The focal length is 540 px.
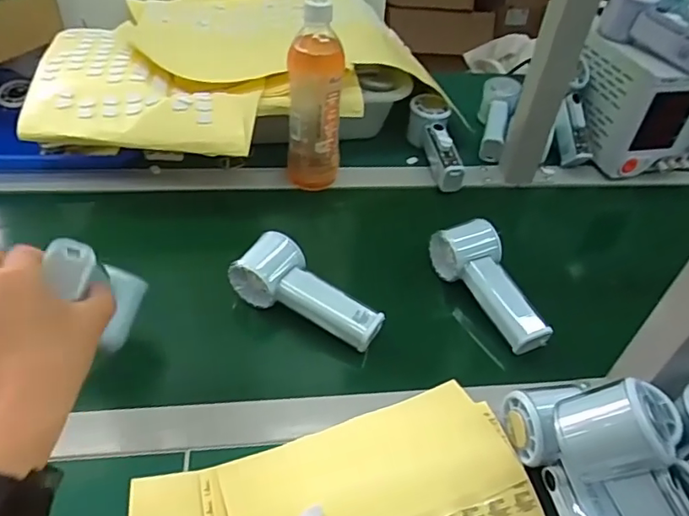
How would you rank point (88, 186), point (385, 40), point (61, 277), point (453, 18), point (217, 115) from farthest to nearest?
point (453, 18) > point (385, 40) > point (88, 186) > point (217, 115) > point (61, 277)

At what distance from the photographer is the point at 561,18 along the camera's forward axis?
568 mm

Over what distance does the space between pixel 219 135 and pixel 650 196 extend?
555mm

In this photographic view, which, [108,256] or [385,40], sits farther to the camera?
[108,256]

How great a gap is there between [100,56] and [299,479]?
1.773ft

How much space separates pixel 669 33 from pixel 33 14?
2.690 ft

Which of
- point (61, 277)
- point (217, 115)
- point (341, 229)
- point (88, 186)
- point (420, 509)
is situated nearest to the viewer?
point (61, 277)

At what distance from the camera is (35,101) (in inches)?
23.19

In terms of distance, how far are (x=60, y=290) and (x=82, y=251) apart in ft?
0.10

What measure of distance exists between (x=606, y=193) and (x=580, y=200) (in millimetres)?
36

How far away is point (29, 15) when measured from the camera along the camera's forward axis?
2.388ft

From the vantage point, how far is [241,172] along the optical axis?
0.71 m

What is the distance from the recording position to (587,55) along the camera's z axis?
744mm

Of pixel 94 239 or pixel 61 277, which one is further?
pixel 94 239

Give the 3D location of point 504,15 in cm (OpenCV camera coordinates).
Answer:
(68.5, -103.9, 231.6)

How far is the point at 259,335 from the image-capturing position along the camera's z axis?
1.864 ft

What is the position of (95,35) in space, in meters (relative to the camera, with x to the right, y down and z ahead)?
(-0.315, -0.282, 0.686)

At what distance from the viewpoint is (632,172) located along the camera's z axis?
723mm

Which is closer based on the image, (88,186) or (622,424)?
(622,424)

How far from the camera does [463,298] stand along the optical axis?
572 mm

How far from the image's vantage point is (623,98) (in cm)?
69.0

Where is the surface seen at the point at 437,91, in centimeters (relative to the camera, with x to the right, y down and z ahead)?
(12.4, -22.2, 72.2)

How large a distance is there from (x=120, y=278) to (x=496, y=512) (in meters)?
0.35
